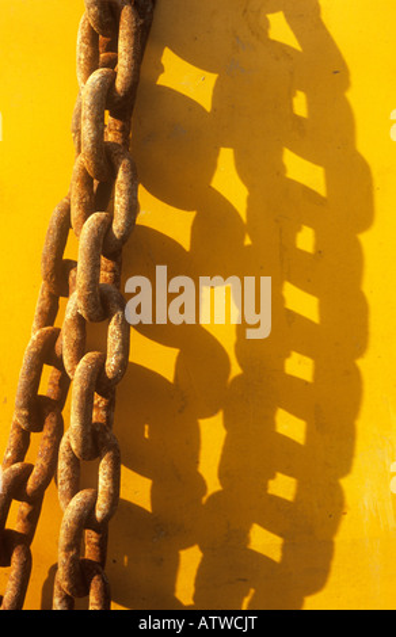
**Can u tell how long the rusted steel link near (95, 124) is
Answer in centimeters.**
7.8 centimeters

